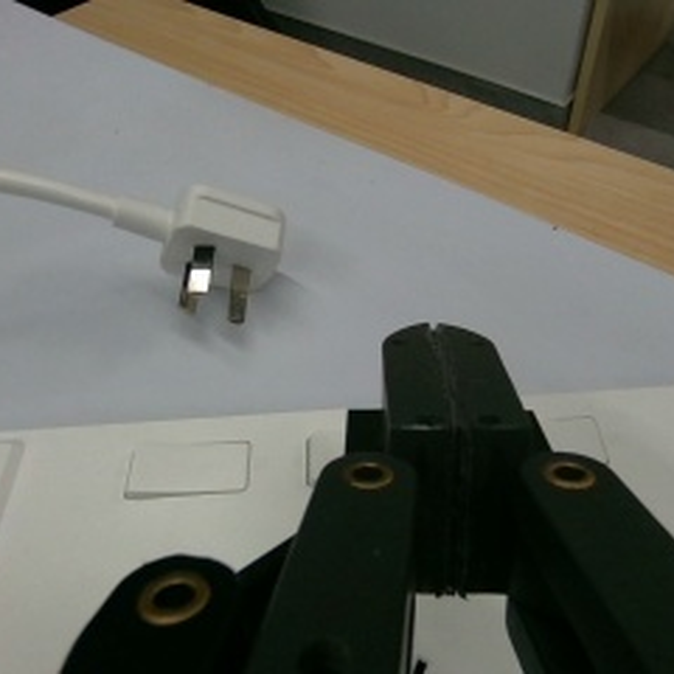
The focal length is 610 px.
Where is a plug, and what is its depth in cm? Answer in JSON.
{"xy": [223, 245], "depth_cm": 19.5}
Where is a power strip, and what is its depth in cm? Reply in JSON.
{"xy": [21, 518], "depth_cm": 14.3}
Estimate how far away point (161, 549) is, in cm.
13.7
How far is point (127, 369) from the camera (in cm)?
20.3
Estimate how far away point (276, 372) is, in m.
0.200
